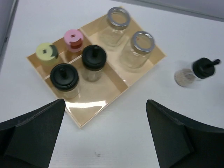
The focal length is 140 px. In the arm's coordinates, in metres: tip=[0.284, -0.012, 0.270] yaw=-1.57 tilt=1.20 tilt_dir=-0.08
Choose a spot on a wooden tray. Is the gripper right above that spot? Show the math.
Wooden tray: at (89, 102)
Spot straight below the gripper: (89, 119)
Gap right in the picture: about -0.002 m
Gap up in the picture: about 0.050 m
Picture right, in the arm's axes = (cos(yaw), sin(yaw)) = (cos(-1.57), sin(-1.57)) = (0.001, -1.000)
Picture up, in the arm's axes = (-sin(yaw), cos(yaw)) = (1.000, 0.001)
Move = gap right * picture right + gap up * picture up = -0.002 * (0.001, -1.000) + 0.050 * (1.000, 0.001) = (0.050, 0.002) m
Goal = tip + move = (0.284, -0.012) + (0.050, 0.002) = (0.334, -0.010) m
Distance to move = sqrt(0.050^2 + 0.002^2) = 0.050 m
Lined up (within 0.02 m)? 0.050 >= 0.02, so no
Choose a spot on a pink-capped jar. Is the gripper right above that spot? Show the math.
Pink-capped jar: at (74, 39)
Spot straight below the gripper: (89, 119)
Gap right in the picture: about -0.055 m
Gap up in the picture: about 0.180 m
Picture right, in the arm's axes = (cos(yaw), sin(yaw)) = (cos(-1.57), sin(-1.57)) = (0.001, -1.000)
Picture up, in the arm's axes = (-sin(yaw), cos(yaw)) = (1.000, 0.001)
Move = gap right * picture right + gap up * picture up = -0.055 * (0.001, -1.000) + 0.180 * (1.000, 0.001) = (0.180, 0.055) m
Goal = tip + move = (0.284, -0.012) + (0.180, 0.055) = (0.464, 0.043) m
Distance to move = sqrt(0.180^2 + 0.055^2) = 0.188 m
Lined up (within 0.02 m)? 0.188 >= 0.02, so no
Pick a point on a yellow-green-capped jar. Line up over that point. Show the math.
Yellow-green-capped jar: at (47, 52)
Spot straight below the gripper: (89, 119)
Gap right in the picture: about -0.111 m
Gap up in the picture: about 0.138 m
Picture right, in the arm's axes = (cos(yaw), sin(yaw)) = (cos(-1.57), sin(-1.57)) = (0.001, -1.000)
Picture up, in the arm's axes = (-sin(yaw), cos(yaw)) = (1.000, 0.001)
Move = gap right * picture right + gap up * picture up = -0.111 * (0.001, -1.000) + 0.138 * (1.000, 0.001) = (0.138, 0.111) m
Goal = tip + move = (0.284, -0.012) + (0.138, 0.111) = (0.422, 0.099) m
Distance to move = sqrt(0.138^2 + 0.111^2) = 0.177 m
Lined up before moving (within 0.02 m)? 0.177 >= 0.02, so no
